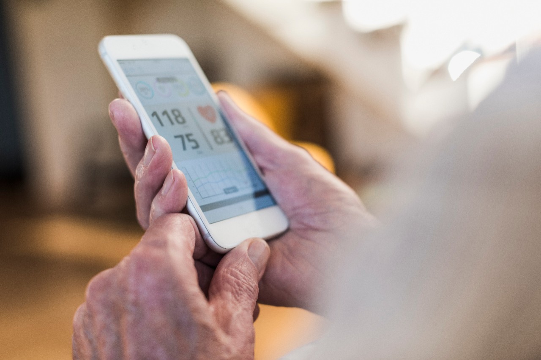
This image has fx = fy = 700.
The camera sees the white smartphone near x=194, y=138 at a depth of 380mm.
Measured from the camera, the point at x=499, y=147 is 221mm away.
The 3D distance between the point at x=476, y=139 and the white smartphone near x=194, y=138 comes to 191mm.
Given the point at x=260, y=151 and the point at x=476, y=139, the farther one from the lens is the point at x=260, y=151.
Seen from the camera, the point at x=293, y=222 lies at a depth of 397mm.
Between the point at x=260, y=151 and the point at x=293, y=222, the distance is 48mm.
